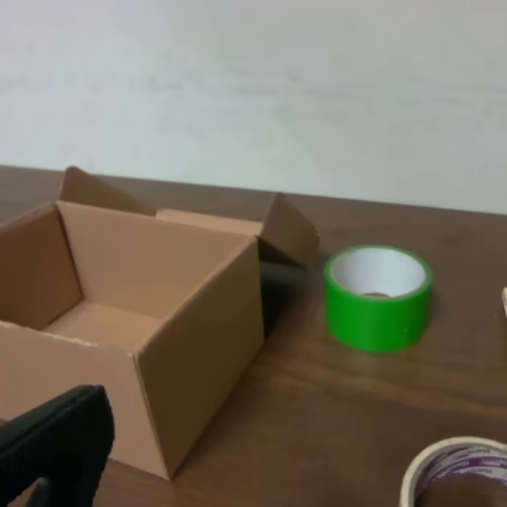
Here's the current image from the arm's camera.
Operator: How wide is the green tape roll where the fingers would close on it?
Options: 4.6 cm | 8.1 cm
Robot: 8.1 cm
Operator: Range to the box?
Options: 40.9 cm | 80.2 cm
Robot: 40.9 cm
